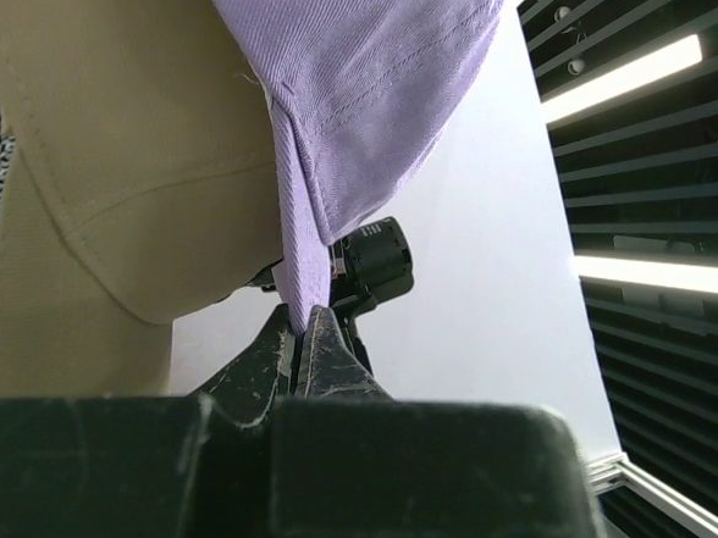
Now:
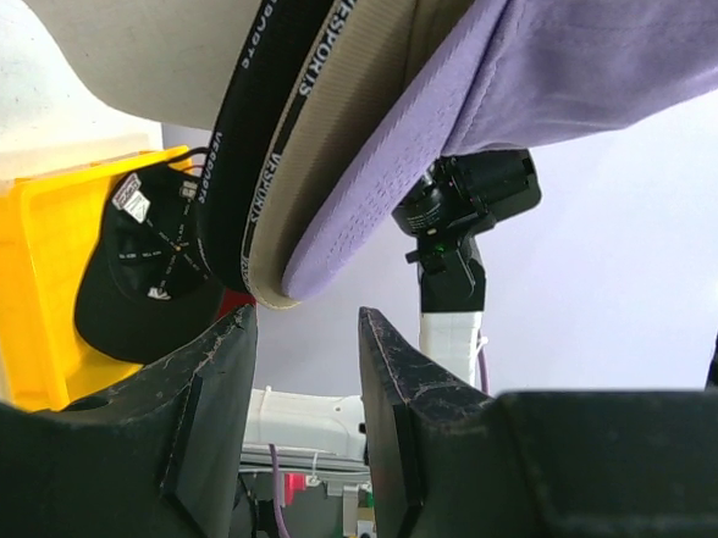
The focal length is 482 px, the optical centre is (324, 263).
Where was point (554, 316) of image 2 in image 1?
[454, 355]
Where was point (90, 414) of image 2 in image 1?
on the gripper
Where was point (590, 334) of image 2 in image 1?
[490, 360]
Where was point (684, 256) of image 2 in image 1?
[534, 267]
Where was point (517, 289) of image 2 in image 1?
[412, 343]
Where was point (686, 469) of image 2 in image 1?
on the gripper
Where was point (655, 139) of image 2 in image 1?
[470, 181]
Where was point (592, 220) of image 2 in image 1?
[450, 261]
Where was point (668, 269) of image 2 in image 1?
[526, 281]
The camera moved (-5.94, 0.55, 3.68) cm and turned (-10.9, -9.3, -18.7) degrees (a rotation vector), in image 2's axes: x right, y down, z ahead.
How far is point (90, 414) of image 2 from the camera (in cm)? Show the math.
Match in image 1: it moves with the camera, so can't triangulate
Depth ≈ 6.5 cm
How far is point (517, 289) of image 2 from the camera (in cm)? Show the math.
Match in image 1: (412, 343)
Lens distortion: small
With the camera's turn undone = (412, 343) rotated by (10.9, 9.3, 18.7) degrees = (476, 291)
Parallax in x = 476 - 517 = -41 px
Pixels from centre = 476 - 324 = 152 px
Depth = (focal length * move right - pixels from centre * move ahead) / parallax = (482 * (-5.94) - 152 * 3.68) / (-41) = (-2863.08 - 559.36) / (-41) = -3422.44 / (-41) = 83.5 cm
